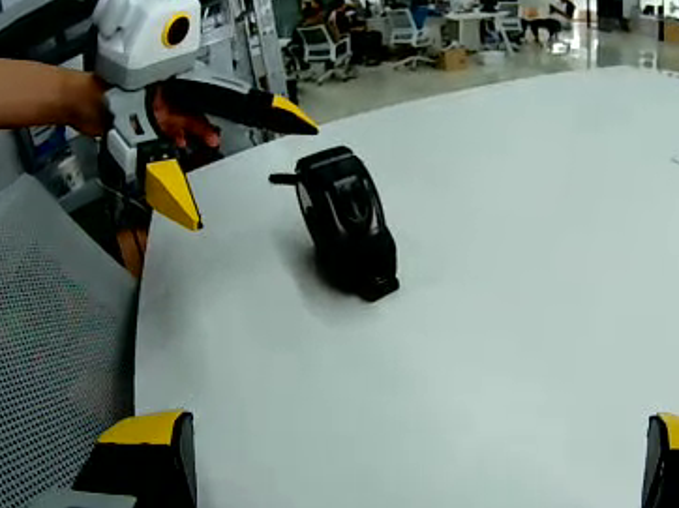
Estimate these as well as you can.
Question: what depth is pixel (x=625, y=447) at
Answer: That's 5.4 inches.

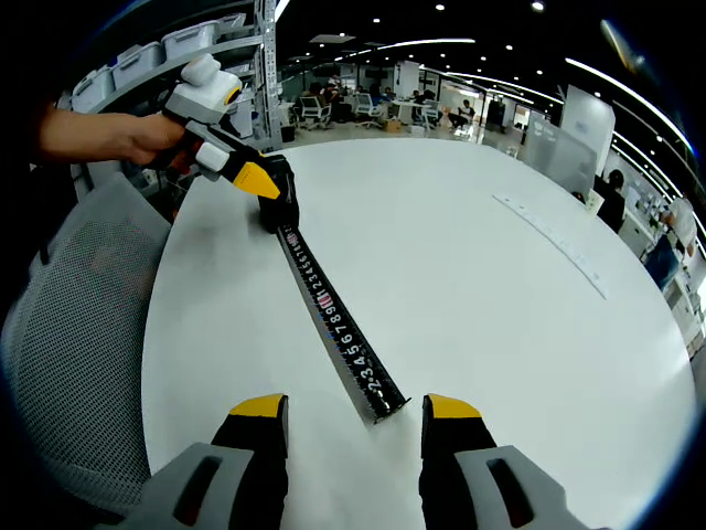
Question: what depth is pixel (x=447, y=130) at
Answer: That's 155.1 inches.

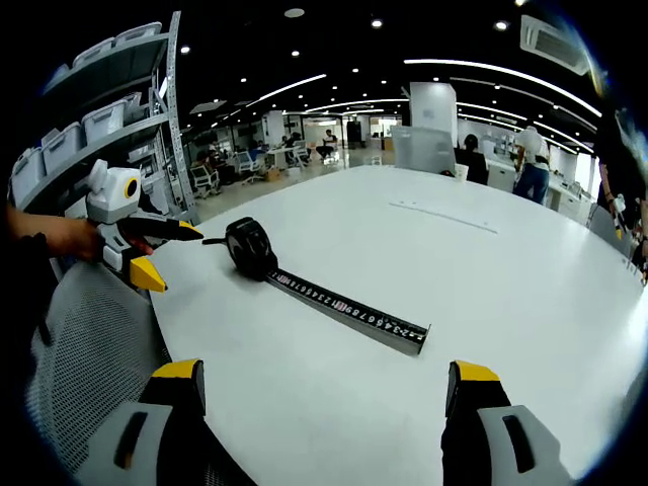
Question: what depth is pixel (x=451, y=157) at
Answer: That's 43.3 inches.

